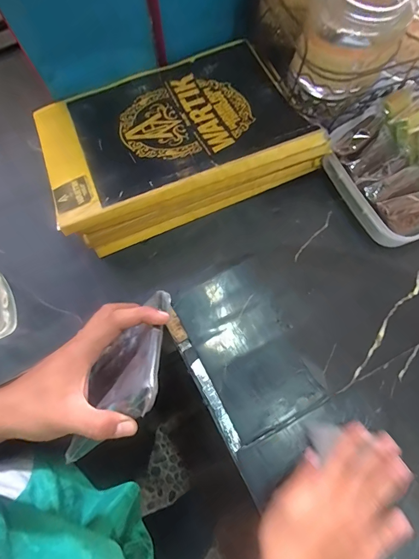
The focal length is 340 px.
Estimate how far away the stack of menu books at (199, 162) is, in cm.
48.1
